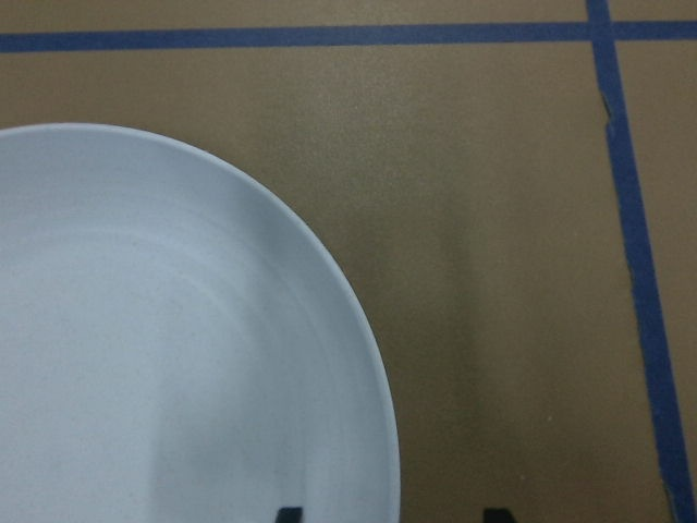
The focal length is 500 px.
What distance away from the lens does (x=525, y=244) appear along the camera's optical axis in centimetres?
19.3

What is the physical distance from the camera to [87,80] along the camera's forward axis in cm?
21.7

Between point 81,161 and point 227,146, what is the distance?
54 millimetres

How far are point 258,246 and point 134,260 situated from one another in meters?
0.050

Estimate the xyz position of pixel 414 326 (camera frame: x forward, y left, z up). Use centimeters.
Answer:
(18.5, -2.4, -2.4)

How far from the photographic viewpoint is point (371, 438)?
15.4cm

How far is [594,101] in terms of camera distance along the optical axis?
210mm

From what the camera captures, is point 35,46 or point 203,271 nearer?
point 203,271

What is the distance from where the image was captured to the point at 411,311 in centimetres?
18.6

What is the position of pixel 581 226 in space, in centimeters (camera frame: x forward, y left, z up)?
(19.4, -8.9, 1.3)

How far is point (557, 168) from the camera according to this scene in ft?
0.661

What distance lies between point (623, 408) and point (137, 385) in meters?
0.170

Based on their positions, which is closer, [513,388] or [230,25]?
[513,388]

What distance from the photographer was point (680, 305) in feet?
0.608

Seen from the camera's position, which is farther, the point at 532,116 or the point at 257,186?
the point at 532,116

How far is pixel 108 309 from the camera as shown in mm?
183

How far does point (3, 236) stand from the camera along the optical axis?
18.6cm

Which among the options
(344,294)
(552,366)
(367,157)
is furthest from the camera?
(367,157)

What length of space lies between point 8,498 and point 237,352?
88mm

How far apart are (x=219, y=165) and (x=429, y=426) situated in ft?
0.379

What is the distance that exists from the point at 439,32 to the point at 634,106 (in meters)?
0.088

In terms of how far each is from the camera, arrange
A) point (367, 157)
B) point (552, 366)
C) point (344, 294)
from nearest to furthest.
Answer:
point (344, 294)
point (552, 366)
point (367, 157)

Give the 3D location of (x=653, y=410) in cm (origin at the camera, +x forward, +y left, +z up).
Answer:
(17.5, -10.6, -5.2)
